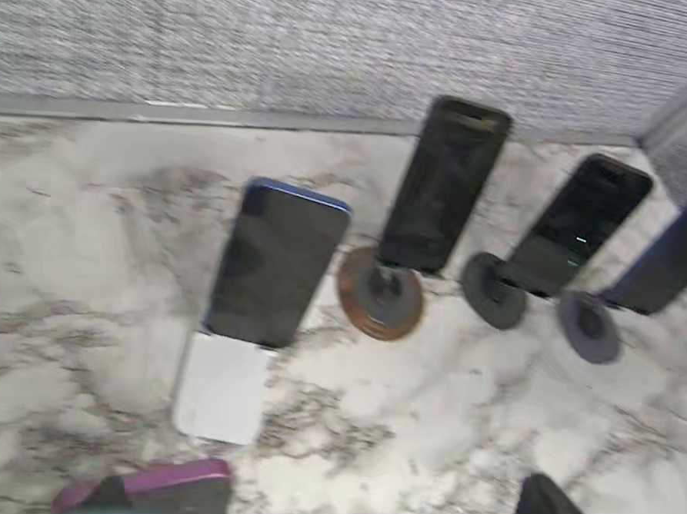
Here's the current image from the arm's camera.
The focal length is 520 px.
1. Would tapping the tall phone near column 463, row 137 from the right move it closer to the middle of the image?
Yes
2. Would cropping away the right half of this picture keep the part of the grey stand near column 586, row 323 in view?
No
